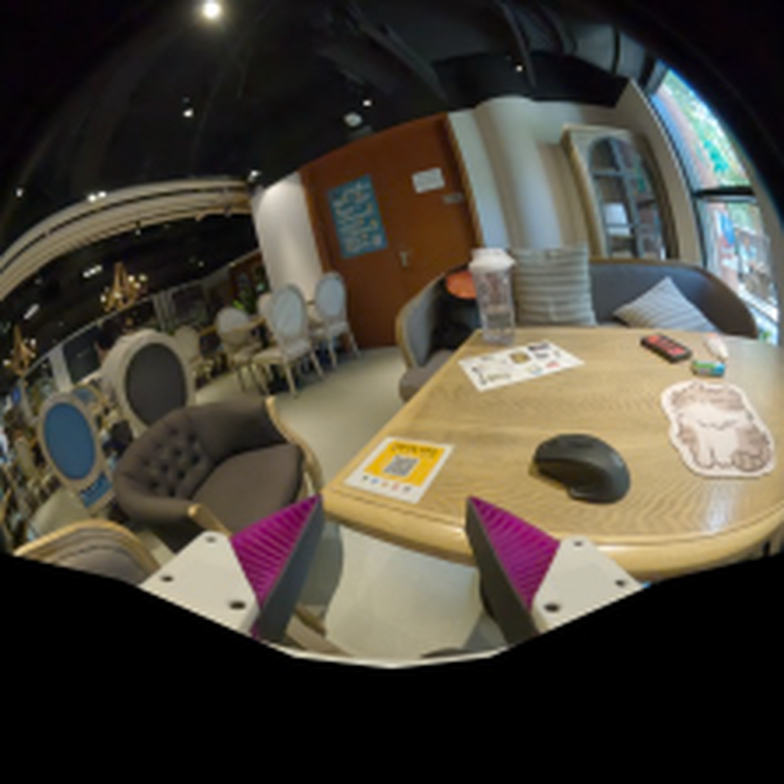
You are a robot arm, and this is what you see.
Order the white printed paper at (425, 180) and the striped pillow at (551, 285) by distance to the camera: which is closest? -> The striped pillow
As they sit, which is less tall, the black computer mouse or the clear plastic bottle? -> The black computer mouse
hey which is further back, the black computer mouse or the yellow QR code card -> The yellow QR code card
